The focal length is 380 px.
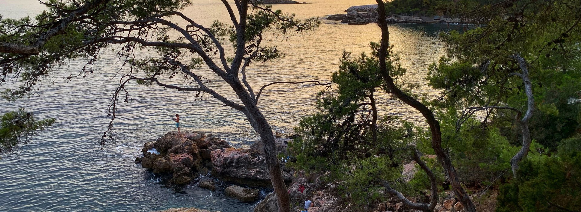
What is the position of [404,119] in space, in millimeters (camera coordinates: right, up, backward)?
(7327, -885, -24422)

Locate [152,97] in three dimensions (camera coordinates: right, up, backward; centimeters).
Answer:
(-1193, 75, -3288)

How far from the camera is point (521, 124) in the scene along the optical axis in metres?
8.20

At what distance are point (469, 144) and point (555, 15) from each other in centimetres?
539

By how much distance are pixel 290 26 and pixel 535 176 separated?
6.71 m

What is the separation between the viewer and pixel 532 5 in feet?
25.5

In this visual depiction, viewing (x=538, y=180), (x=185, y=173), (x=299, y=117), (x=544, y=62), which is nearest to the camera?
(x=538, y=180)

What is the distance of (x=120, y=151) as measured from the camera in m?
22.8

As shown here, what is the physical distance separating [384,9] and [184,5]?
19.8 feet

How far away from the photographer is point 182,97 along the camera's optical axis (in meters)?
33.2

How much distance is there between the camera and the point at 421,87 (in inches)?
1243

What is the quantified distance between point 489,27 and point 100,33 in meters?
8.34

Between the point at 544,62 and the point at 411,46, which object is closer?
the point at 544,62

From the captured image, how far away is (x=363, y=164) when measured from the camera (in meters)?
10.1

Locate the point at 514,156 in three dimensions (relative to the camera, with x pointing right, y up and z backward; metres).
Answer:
(5.05, -1.14, -8.56)

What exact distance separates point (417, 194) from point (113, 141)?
61.9 feet

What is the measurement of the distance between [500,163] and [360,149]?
19.7ft

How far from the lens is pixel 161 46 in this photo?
8.56 m

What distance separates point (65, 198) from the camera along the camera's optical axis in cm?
1759

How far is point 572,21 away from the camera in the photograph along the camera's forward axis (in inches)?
340

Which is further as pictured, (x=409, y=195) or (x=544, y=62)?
(x=544, y=62)

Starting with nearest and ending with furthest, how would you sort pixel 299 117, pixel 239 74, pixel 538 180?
pixel 538 180, pixel 299 117, pixel 239 74

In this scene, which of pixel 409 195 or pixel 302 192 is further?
pixel 302 192
